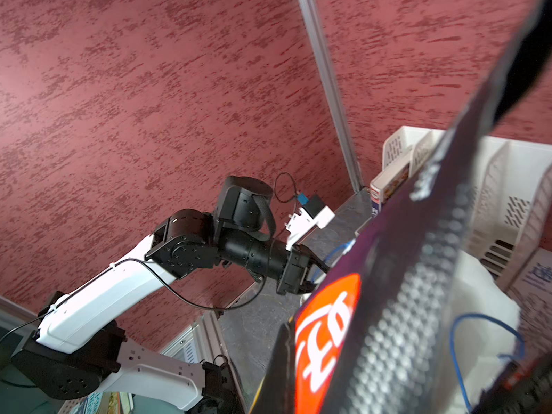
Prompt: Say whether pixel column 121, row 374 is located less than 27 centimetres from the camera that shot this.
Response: no

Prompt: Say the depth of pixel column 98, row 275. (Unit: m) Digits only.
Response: 0.343

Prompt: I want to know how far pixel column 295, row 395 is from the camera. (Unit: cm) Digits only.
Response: 6.2

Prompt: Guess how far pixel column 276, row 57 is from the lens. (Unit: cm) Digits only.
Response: 67.0

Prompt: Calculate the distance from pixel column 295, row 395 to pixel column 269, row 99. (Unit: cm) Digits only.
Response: 72.8

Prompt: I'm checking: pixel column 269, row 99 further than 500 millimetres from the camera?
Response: yes

